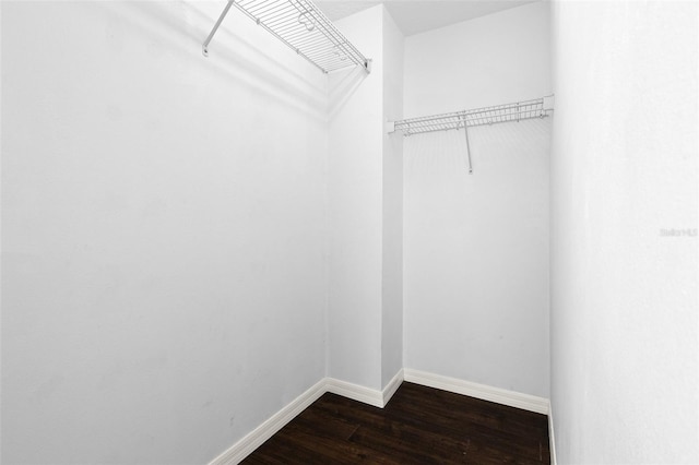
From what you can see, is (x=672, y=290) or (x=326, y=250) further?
(x=326, y=250)

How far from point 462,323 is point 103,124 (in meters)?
2.19

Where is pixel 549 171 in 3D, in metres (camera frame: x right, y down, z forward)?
(1.17, -0.35, 1.99)

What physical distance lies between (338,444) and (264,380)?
1.67ft

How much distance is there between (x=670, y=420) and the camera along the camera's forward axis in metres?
0.25

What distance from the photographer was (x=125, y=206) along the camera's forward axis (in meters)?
1.19

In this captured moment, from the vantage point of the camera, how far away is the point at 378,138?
7.03ft

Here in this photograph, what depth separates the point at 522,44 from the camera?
2.11m

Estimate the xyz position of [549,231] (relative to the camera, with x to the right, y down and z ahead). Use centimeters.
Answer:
(117, 0, 199)

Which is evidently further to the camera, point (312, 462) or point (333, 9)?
point (333, 9)

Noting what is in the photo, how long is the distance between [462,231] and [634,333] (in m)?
2.02

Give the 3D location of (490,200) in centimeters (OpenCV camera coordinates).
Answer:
(92, -21, 221)

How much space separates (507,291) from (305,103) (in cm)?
175

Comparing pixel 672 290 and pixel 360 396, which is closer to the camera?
pixel 672 290

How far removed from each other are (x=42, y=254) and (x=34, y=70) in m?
0.53

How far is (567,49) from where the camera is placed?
0.93 metres

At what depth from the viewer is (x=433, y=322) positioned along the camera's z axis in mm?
2396

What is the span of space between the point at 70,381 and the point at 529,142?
2438 mm

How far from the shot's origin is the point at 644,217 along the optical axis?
0.31 metres

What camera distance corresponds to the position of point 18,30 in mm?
943

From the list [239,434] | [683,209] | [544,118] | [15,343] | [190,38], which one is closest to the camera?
[683,209]

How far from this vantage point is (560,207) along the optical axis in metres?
1.23

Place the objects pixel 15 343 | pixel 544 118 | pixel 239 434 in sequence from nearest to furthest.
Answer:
pixel 15 343
pixel 239 434
pixel 544 118
